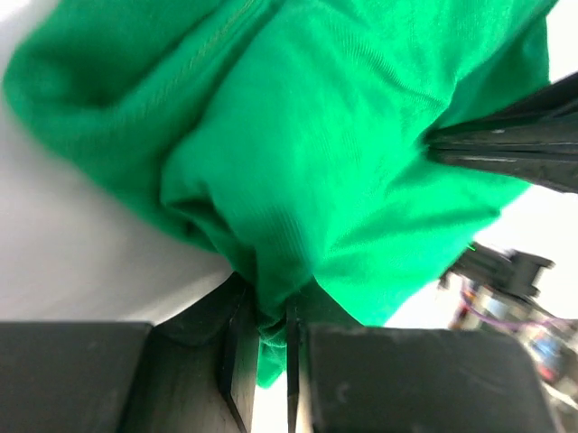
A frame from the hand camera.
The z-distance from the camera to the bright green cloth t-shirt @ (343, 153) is 5 in.
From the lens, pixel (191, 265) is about 5 in away.
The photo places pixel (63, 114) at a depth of 3 in.
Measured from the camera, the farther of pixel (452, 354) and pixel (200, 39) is pixel (200, 39).
